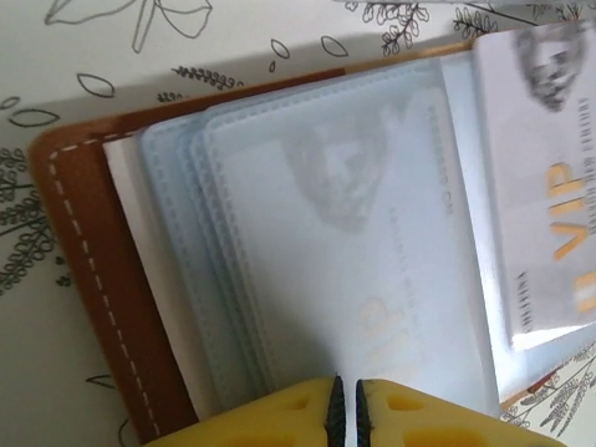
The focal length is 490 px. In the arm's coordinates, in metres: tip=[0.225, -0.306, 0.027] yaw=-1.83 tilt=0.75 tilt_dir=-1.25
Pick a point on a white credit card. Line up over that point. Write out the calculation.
White credit card: at (572, 198)
Going straight down, the gripper lands at: (310, 379)
Gap right in the image ≈ 0.075 m
Gap up in the image ≈ 0.037 m
Image right, in the arm's axes = (cos(yaw), sin(yaw)) = (cos(-1.83), sin(-1.83)) = (-0.256, -0.967)
Image up, in the arm's axes = (-sin(yaw), cos(yaw)) = (0.967, -0.256)
Move = gap right * image right + gap up * image up = 0.075 * (-0.256, -0.967) + 0.037 * (0.967, -0.256) = (0.017, -0.082) m
Goal = tip + move = (0.225, -0.306) + (0.017, -0.082) = (0.242, -0.388) m
Length of the move = sqrt(0.017^2 + (-0.082)^2) = 0.084 m
Lined up before moving (within 0.02 m)? 0.084 >= 0.02, so no
